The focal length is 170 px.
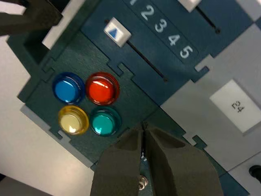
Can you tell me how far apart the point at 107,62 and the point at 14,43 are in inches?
3.58

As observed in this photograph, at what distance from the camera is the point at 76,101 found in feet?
0.578

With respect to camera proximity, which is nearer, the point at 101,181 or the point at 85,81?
the point at 101,181

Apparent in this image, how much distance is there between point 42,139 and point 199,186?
300 millimetres

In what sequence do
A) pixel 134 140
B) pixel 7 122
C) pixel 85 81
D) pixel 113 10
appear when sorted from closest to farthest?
pixel 134 140 → pixel 113 10 → pixel 85 81 → pixel 7 122

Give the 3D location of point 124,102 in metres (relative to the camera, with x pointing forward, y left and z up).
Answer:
(0.174, 0.006, -0.005)

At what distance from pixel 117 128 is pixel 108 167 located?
0.110 metres

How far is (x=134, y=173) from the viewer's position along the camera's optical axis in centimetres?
7.0

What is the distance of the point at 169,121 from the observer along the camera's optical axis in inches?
6.81

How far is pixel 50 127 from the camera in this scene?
19.7 centimetres

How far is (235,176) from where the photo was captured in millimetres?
182

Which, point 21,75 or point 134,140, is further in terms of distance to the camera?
point 21,75

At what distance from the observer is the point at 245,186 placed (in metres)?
0.184

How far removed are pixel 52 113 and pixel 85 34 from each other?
94mm

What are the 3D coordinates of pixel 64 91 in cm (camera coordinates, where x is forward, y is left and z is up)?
(16.6, 6.2, 0.6)

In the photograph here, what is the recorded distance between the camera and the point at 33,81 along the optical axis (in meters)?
0.178

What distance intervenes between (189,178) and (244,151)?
5.40 inches

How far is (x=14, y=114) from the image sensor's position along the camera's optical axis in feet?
0.977

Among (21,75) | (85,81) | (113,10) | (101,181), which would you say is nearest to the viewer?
(101,181)

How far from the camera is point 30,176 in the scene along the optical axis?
0.340 m

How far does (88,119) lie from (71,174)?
0.635ft

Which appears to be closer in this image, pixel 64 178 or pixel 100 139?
pixel 100 139

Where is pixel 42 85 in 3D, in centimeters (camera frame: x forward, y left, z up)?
(17.8, 9.1, 1.3)
